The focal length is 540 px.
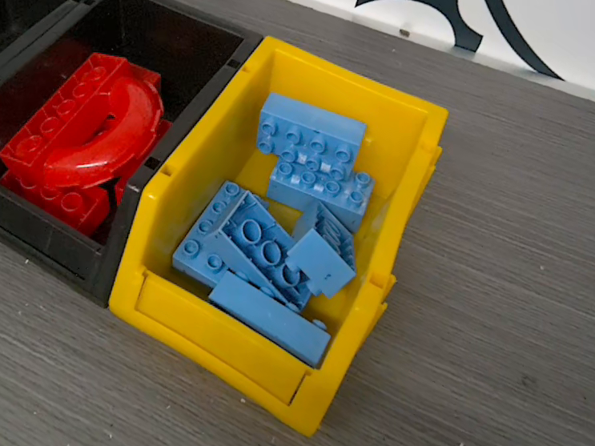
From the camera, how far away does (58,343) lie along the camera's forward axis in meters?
0.292

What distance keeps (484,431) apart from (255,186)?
0.187 metres

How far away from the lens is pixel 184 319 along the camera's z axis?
27.1cm

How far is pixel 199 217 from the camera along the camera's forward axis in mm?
327

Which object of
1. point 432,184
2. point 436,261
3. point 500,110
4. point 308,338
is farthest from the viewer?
point 500,110

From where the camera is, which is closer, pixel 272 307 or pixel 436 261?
pixel 272 307

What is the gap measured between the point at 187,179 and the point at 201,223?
4.1 cm

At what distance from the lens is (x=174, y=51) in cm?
37.0

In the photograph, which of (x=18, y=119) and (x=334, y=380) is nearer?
(x=334, y=380)

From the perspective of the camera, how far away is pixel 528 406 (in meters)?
0.326

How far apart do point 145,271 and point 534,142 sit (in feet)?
1.055

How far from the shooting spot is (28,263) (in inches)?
12.36

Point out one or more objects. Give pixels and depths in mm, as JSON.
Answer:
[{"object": "yellow bin", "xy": [207, 355], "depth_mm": 270}, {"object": "black tray", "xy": [26, 239], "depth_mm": 283}]

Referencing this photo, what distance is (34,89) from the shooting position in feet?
1.014

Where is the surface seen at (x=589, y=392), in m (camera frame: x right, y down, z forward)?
(0.158, 0.087, 0.337)

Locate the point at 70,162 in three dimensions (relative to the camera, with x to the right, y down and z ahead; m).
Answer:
(-0.135, -0.033, 0.299)

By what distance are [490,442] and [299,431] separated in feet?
0.358

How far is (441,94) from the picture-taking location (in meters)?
0.462
